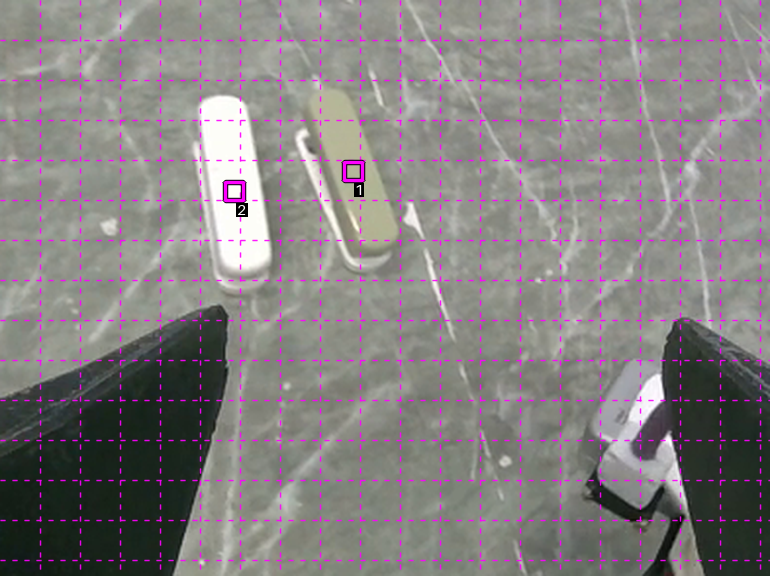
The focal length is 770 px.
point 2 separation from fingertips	12 in
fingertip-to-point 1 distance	12 in
